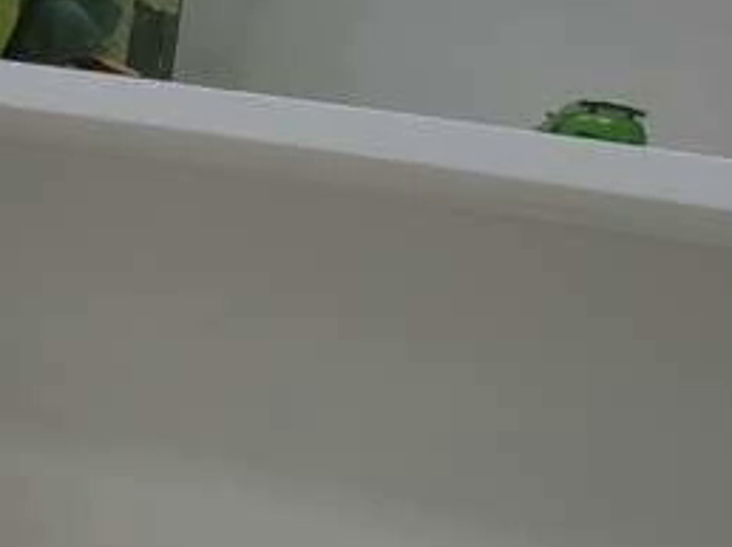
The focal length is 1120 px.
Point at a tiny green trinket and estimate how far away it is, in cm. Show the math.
Position in the image: (628, 120)
Edges: (550, 113), (646, 127)
Size in pixels = sqrt((646 - 550)^2 + (127 - 113)^2) = 97 px
Actual size: about 4.0 cm
Depth = focal length * actual size / size in pixels = 1120 * 4.0 / 97 = 46.2 cm
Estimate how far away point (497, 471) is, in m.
0.664
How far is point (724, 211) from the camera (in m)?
0.400
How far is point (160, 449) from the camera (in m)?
0.717
